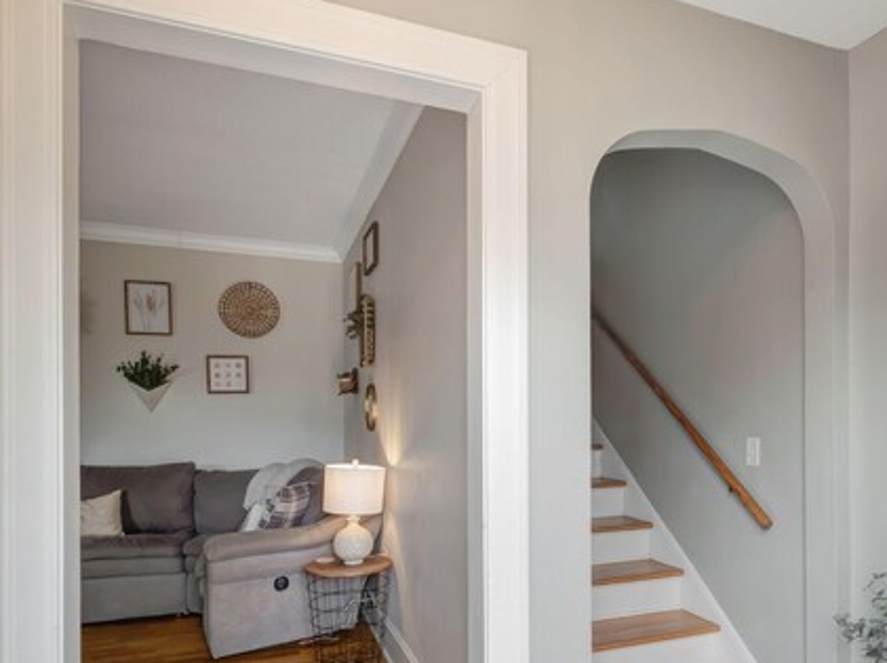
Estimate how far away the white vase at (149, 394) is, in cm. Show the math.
Endpoints: (125, 382), (172, 382)
Real size ~ 35.6 cm
Apparent size = 172 - 125 = 47 px
Focal length ~ 650 px
Depth = focal length * real size / apparent size = 650 * 35.6 / 47 = 492.3 cm
